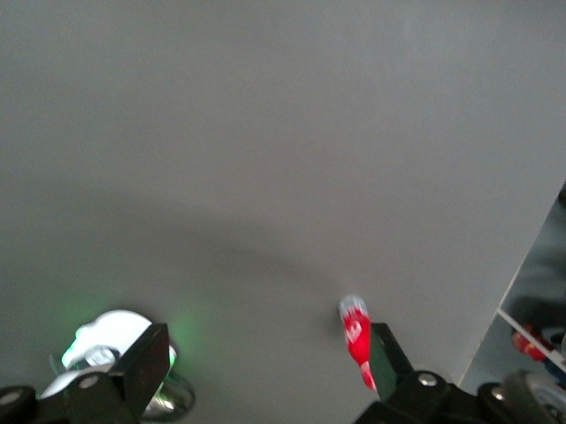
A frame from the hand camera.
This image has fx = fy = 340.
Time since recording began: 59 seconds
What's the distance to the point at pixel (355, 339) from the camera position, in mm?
approximately 543 mm
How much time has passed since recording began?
59 seconds have passed since recording began.
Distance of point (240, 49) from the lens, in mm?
approximately 511 mm
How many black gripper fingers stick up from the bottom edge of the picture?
There are two black gripper fingers.
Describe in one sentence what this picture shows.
Black gripper fingers are seen over a plain grey surface, with a small red and white object by the right finger and a shiny white and metallic object with a green glow by the left one.
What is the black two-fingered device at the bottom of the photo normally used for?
Gripping and picking up objects
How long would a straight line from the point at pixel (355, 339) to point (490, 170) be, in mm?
approximately 364 mm
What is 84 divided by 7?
It is 12
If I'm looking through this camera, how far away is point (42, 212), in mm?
approximately 581 mm
